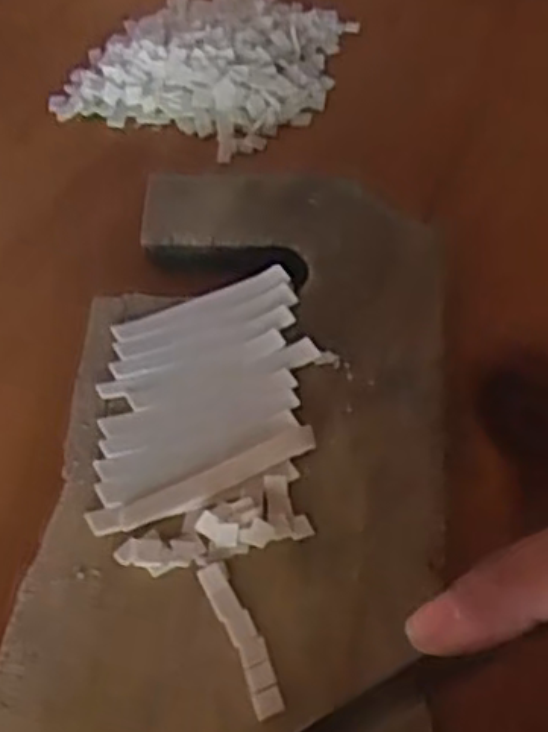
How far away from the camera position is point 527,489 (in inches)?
9.71

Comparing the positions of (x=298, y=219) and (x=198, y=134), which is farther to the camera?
(x=198, y=134)

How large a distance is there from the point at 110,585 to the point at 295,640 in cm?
4.6

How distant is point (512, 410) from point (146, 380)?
0.100m

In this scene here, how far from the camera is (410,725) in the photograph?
19.5 cm

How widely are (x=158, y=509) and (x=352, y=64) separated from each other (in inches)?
7.84

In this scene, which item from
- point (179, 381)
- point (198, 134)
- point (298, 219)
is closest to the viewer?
point (179, 381)

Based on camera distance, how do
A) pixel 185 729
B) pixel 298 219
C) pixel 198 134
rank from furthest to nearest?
pixel 198 134 → pixel 298 219 → pixel 185 729

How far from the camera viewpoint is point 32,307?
292 millimetres

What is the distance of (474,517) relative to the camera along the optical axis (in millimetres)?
240

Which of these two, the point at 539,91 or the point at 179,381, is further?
the point at 539,91

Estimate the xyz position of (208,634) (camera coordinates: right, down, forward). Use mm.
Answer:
(-15, 61, 213)

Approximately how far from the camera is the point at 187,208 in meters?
0.290

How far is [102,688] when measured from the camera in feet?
0.675

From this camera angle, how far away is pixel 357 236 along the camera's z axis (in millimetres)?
284

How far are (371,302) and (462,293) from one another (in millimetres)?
30

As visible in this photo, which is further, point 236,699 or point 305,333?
point 305,333

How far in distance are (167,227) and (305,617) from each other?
0.128 m

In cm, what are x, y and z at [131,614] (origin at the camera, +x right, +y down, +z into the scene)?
(-3.3, 5.8, 21.7)

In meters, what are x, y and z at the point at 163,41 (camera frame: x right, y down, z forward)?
(-0.038, -0.111, 0.342)

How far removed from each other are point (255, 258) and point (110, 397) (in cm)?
6.4

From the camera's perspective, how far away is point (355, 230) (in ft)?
0.937

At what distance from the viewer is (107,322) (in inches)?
10.49
